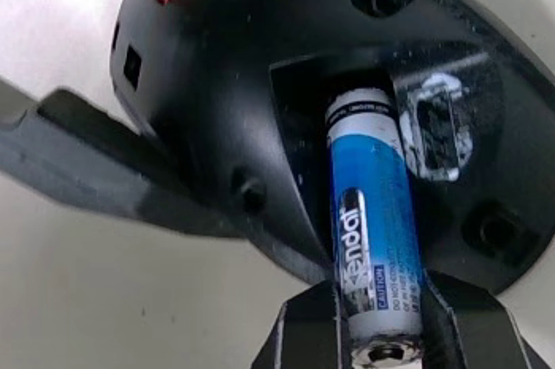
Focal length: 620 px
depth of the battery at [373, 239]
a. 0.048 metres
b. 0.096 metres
b
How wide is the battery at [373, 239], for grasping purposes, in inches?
0.5 inches.
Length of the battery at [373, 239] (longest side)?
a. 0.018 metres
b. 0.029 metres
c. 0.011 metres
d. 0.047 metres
d
